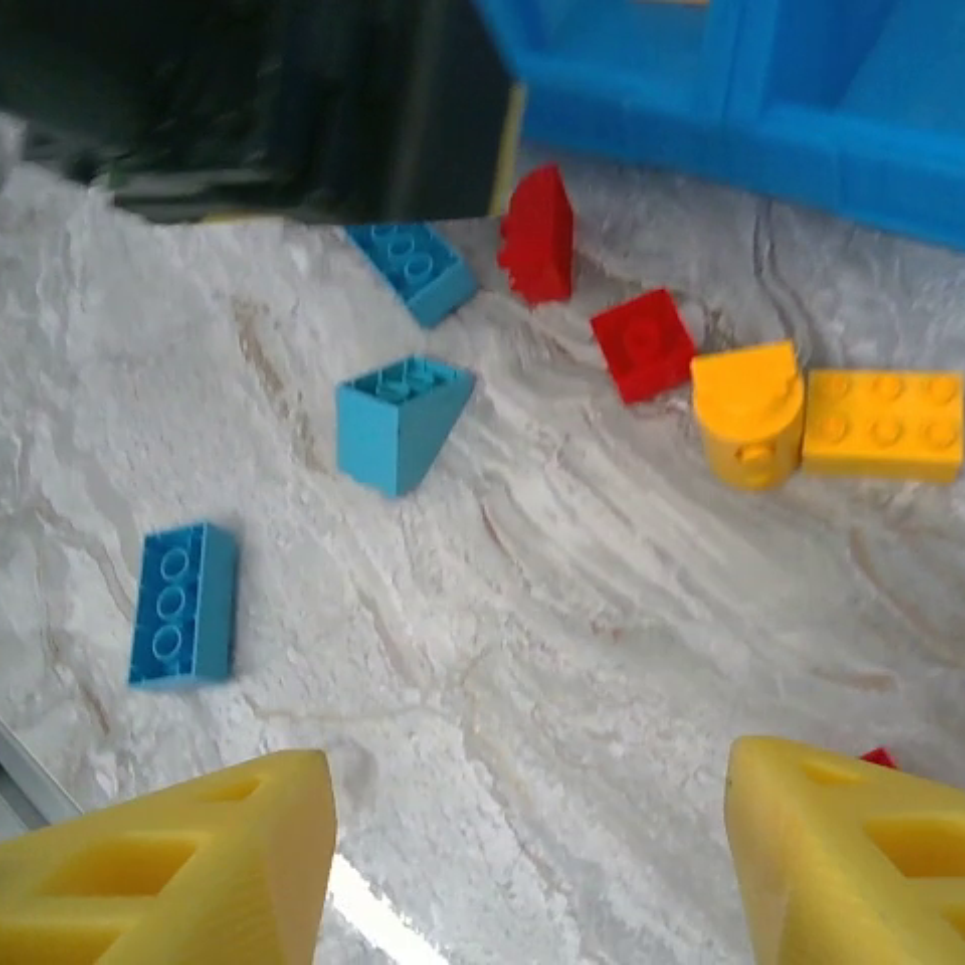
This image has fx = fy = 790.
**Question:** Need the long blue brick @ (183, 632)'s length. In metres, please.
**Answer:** 0.065 m

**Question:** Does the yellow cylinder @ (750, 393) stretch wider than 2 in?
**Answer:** nope

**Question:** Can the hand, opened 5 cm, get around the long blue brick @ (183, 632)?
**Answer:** yep

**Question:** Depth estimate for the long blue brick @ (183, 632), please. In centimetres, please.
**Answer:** 30.4 cm

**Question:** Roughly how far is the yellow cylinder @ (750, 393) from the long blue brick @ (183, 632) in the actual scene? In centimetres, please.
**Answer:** 22.8 cm

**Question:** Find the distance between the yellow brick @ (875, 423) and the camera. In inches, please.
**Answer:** 9.9 in

